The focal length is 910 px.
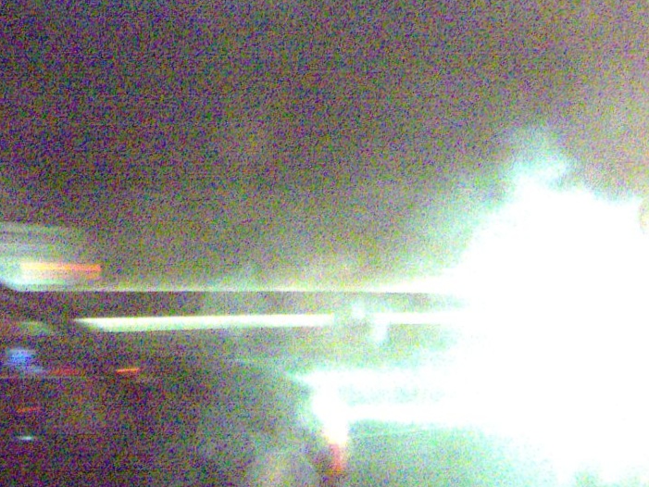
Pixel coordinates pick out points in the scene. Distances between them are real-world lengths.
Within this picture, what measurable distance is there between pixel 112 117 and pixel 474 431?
22843mm

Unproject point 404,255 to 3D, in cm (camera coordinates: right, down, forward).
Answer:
(283, 44, 3506)

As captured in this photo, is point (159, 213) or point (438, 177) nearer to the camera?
point (159, 213)

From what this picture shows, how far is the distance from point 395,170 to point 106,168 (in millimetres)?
13656

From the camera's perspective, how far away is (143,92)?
29129mm

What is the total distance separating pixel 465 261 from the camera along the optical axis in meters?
37.6

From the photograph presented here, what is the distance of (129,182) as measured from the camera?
97.8 feet

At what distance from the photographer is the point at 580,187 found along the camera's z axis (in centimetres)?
4146

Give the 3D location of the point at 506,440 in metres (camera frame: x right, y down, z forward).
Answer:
(1.54, 1.65, 8.30)

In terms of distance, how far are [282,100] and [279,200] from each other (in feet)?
20.2

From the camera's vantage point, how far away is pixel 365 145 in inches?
1419

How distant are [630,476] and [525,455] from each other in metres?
0.78

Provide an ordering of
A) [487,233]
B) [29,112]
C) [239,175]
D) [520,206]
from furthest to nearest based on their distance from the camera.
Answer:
[520,206], [487,233], [239,175], [29,112]

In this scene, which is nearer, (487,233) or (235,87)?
(235,87)

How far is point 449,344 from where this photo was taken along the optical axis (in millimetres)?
13707

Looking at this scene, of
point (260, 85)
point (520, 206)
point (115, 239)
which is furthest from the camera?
point (520, 206)

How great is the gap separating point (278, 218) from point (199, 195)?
5892 millimetres

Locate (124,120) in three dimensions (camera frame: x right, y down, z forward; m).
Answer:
(-6.52, -3.87, 29.23)

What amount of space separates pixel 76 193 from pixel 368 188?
12.2 metres

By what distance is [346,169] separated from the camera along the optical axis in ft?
119

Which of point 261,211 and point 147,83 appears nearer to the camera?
point 147,83

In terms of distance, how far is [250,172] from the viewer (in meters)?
32.0

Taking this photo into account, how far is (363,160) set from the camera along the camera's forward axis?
1440 inches
